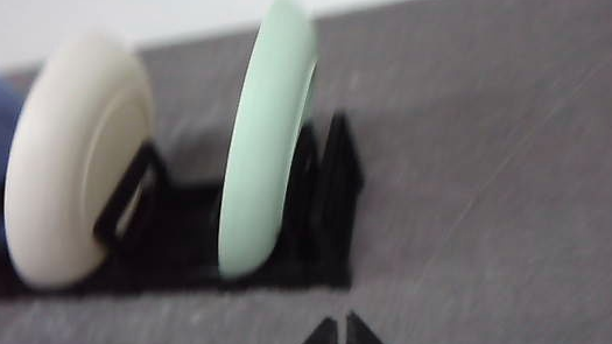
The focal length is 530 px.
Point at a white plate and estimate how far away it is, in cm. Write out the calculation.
Location: (88, 113)
Endpoints: (24, 281), (117, 43)
Apparent size = √((117 - 24)² + (281 - 43)²) = 256 px
Physical size ≈ 17.8 cm
Depth = focal length × physical size / apparent size = 530 × 17.8 / 256 = 36.9 cm
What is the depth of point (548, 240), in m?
0.370
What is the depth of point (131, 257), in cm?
42.0
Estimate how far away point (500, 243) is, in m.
0.378
